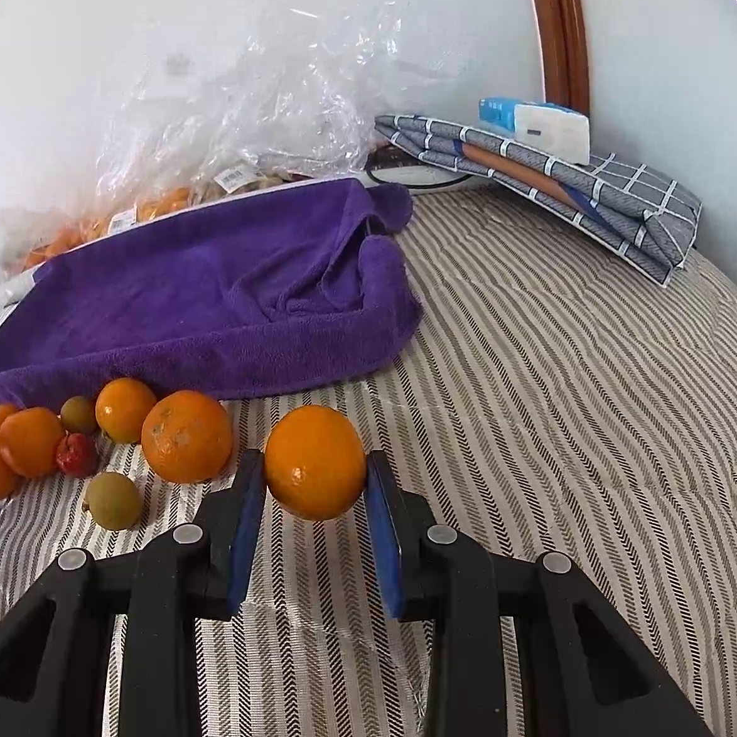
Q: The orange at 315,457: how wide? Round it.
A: 0.03 metres
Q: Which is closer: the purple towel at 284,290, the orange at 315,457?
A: the orange
